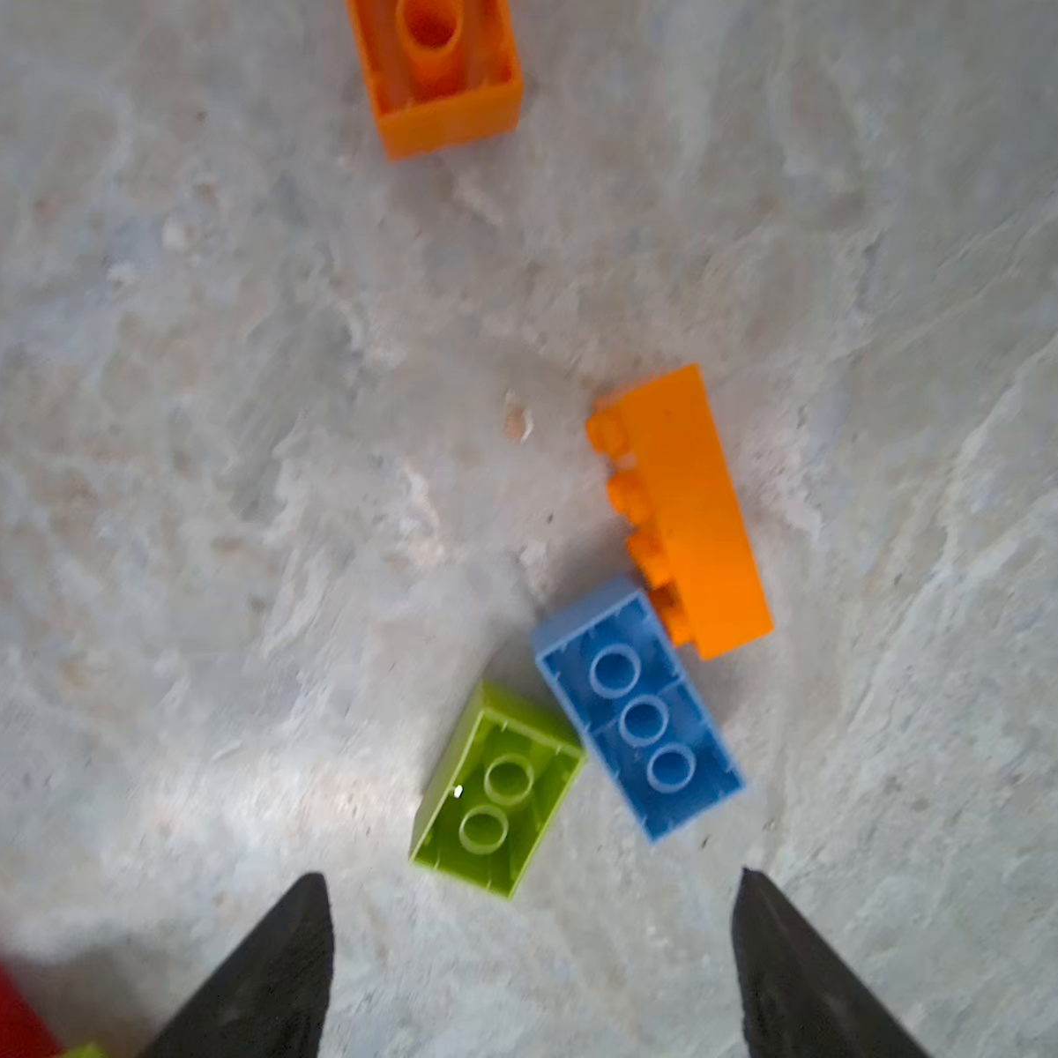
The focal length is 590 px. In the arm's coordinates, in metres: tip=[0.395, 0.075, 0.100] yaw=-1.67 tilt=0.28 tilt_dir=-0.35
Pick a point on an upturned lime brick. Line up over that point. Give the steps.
Upturned lime brick: at (498, 793)
Spot straight below the gripper: (509, 706)
Gap right in the picture: about -0.004 m
Gap up in the picture: about -0.022 m
Picture right, in the arm's axes = (cos(yaw), sin(yaw)) = (cos(-1.67), sin(-1.67)) = (-0.099, -0.995)
Picture up, in the arm's axes = (-sin(yaw), cos(yaw)) = (0.995, -0.099)
Move = gap right * picture right + gap up * picture up = -0.004 * (-0.099, -0.995) + (-0.022) * (0.995, -0.099) = (-0.021, 0.006) m
Target = tip + move = (0.395, 0.075) + (-0.021, 0.006) = (0.374, 0.081) m
Distance to move = sqrt((-0.021)^2 + 0.006^2) = 0.022 m
Lined up before moving (within 0.02 m)? 0.022 >= 0.02, so no
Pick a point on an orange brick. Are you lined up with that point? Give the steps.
Orange brick: at (689, 514)
Spot straight below the gripper: (509, 706)
Gap right in the picture: about 0.042 m
Gap up in the picture: about 0.051 m
Picture right, in the arm's axes = (cos(yaw), sin(yaw)) = (cos(-1.67), sin(-1.67)) = (-0.099, -0.995)
Picture up, in the arm's axes = (-sin(yaw), cos(yaw)) = (0.995, -0.099)
Move = gap right * picture right + gap up * picture up = 0.042 * (-0.099, -0.995) + 0.051 * (0.995, -0.099) = (0.047, -0.047) m
Target = tip + move = (0.395, 0.075) + (0.047, -0.047) = (0.442, 0.028) m
Distance to move = sqrt(0.047^2 + (-0.047)^2) = 0.066 m
Lined up (within 0.02 m)? 0.066 >= 0.02, so no
